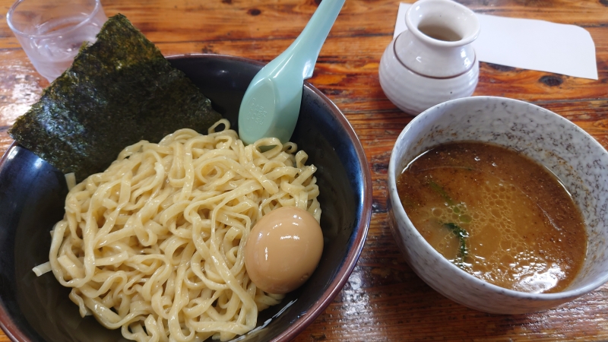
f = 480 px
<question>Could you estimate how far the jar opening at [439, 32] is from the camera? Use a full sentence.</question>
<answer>The jar opening at [439, 32] lies at roughly 336 millimetres from the camera.</answer>
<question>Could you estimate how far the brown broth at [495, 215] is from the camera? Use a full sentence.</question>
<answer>The brown broth at [495, 215] lies at roughly 260 millimetres from the camera.</answer>
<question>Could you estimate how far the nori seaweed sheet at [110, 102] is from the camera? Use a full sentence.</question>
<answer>The nori seaweed sheet at [110, 102] lies at roughly 293 millimetres from the camera.</answer>
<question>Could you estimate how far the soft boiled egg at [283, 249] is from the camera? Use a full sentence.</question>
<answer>The soft boiled egg at [283, 249] lies at roughly 240 millimetres from the camera.</answer>
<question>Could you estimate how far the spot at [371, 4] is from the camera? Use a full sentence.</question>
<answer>The spot at [371, 4] lies at roughly 434 millimetres from the camera.</answer>
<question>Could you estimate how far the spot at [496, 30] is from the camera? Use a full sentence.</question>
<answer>The spot at [496, 30] lies at roughly 415 millimetres from the camera.</answer>
